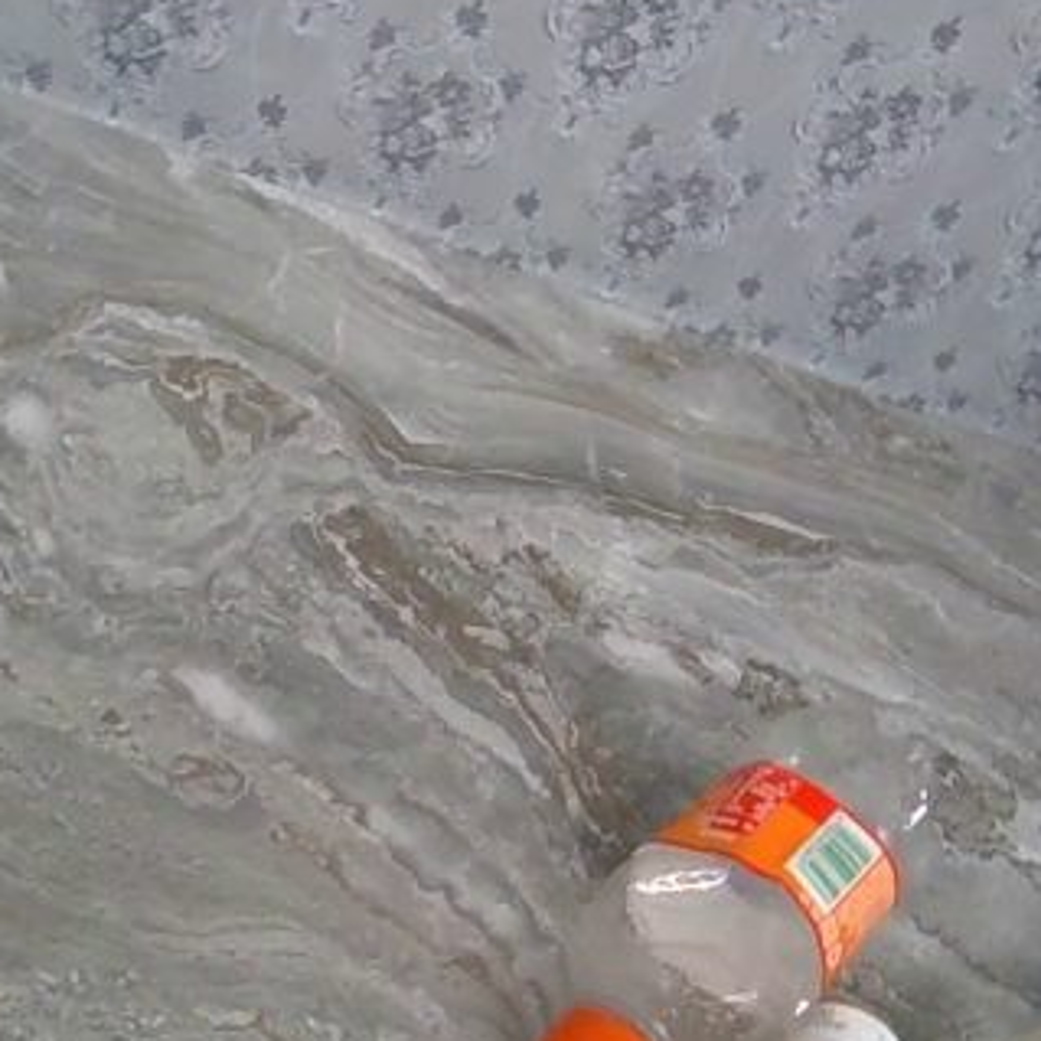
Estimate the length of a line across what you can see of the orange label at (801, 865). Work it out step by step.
True size ≈ 5.4 cm
Endpoints: (716, 790), (872, 928)
Size in the image = √((872 − 716)² + (928 − 790)²) = 208 px
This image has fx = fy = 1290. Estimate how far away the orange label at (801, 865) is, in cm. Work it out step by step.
Depth = focal length × true size / size in the image = 1290 × 5.4 / 208 = 33.5 cm
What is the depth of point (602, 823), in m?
0.390
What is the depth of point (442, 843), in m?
0.363
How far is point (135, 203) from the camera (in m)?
0.471
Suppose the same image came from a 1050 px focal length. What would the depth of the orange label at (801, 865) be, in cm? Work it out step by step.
Depth = focal length × true size / size in the image = 1050 × 5.4 / 208 = 27.3 cm
